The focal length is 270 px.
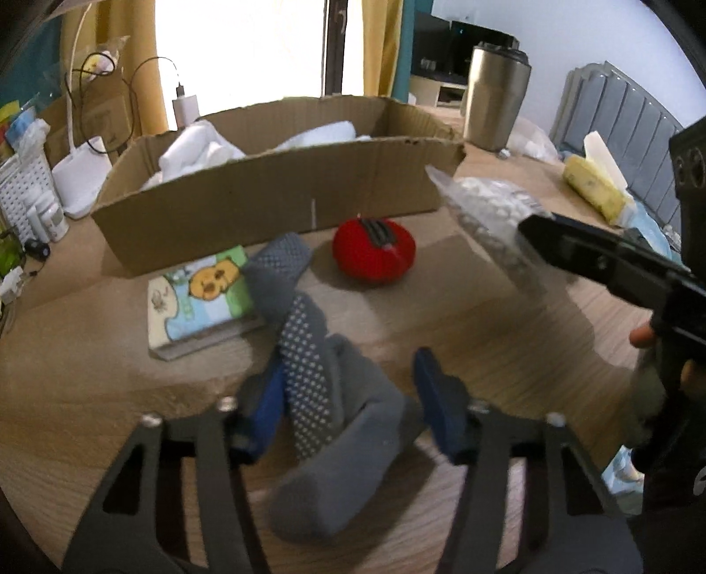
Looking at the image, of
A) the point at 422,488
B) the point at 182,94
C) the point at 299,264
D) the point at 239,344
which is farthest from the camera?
the point at 182,94

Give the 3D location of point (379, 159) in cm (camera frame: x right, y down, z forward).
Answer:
(1.7, -7.5, 14.8)

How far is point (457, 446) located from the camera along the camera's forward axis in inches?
2.46

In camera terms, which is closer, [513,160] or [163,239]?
[163,239]

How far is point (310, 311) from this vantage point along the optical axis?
0.366ft

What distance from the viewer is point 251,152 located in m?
0.222

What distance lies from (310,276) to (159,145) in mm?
196

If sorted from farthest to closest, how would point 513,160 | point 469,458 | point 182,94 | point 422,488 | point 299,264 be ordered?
point 513,160 > point 182,94 > point 299,264 > point 422,488 > point 469,458

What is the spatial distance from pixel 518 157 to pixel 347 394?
1.376 feet

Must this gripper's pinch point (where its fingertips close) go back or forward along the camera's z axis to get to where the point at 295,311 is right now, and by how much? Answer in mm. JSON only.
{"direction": "back", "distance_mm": 20}

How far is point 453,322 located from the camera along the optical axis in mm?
146

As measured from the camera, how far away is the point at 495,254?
0.110 meters

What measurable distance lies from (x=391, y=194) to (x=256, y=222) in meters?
0.092

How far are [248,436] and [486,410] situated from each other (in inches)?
2.85

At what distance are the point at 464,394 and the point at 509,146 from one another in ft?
1.355

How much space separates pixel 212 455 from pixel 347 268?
11.4 centimetres

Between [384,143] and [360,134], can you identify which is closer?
[384,143]

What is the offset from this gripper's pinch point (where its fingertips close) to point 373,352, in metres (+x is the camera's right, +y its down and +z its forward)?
(0.011, -0.001, 0.002)

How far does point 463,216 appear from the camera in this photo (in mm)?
115

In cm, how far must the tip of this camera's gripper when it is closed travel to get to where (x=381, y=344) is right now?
1.8

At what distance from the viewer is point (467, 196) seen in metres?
0.112

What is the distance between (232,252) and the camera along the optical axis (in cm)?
13.8

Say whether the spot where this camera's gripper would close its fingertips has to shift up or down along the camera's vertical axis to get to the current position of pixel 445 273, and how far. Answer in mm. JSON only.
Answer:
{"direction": "up", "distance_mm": 42}

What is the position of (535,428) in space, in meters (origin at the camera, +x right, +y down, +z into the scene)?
(0.058, 0.045, 0.061)

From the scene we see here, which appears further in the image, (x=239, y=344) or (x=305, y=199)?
(x=305, y=199)

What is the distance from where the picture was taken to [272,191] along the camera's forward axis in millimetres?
143

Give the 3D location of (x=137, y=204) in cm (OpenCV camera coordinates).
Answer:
(-11.8, -4.5, 11.0)
